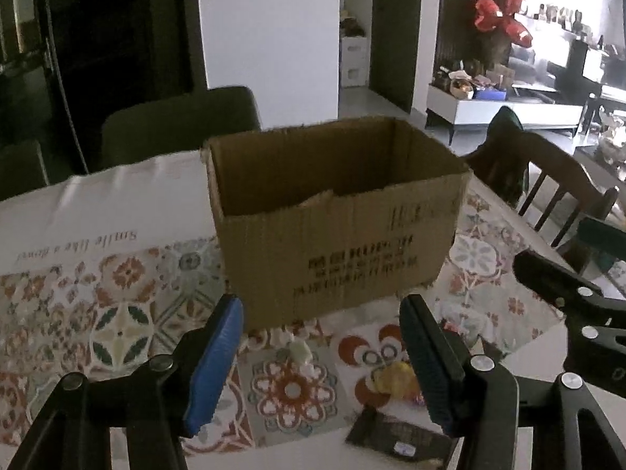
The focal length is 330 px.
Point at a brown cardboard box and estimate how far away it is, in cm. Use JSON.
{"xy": [335, 214], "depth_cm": 24.7}
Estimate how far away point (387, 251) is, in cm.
29.7
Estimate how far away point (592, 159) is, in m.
1.430
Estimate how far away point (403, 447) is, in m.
0.212
